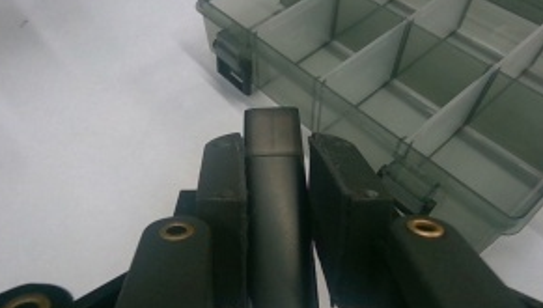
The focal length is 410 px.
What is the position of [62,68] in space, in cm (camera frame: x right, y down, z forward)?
(-13.6, -5.6, 25.8)

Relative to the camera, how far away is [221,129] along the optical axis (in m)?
0.23

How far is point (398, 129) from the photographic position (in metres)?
0.22

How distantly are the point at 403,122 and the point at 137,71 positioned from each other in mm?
164

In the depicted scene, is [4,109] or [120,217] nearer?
[120,217]

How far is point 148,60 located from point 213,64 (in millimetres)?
43

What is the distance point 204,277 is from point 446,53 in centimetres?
18.7

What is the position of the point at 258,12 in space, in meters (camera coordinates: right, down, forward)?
(-0.009, -0.090, 0.265)

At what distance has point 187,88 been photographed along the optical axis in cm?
24.6

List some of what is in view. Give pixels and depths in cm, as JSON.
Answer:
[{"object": "small dark rectangular block", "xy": [277, 234], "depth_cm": 9.3}]

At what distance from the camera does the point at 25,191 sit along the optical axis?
0.20 metres

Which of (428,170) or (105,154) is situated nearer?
(428,170)

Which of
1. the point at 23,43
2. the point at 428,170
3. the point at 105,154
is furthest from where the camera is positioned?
the point at 23,43

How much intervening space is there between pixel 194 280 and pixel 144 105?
19.5 centimetres

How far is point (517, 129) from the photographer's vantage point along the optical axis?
20.1cm

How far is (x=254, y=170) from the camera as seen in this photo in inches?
3.99

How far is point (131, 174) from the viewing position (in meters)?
0.21

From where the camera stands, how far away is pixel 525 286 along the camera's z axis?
6.85 inches
